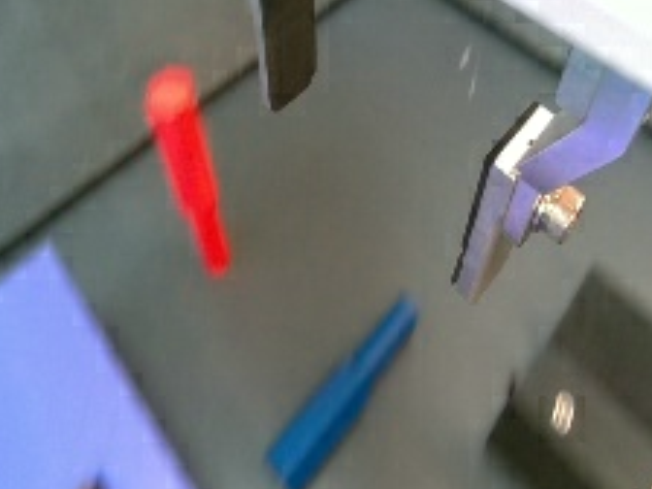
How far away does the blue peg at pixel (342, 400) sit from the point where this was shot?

9.0in or so.

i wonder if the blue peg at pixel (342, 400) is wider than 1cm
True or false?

true

